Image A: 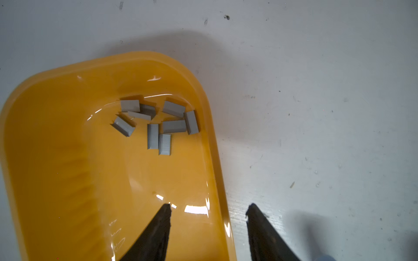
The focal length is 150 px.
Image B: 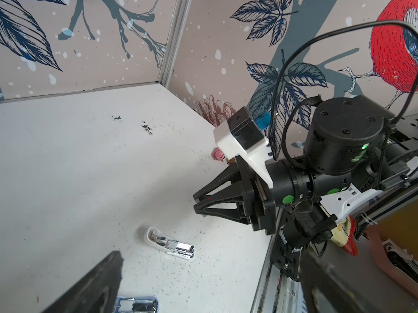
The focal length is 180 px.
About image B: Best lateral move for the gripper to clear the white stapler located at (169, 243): right.
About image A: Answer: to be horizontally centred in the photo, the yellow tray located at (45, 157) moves right.
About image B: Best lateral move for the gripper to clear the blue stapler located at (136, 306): right.
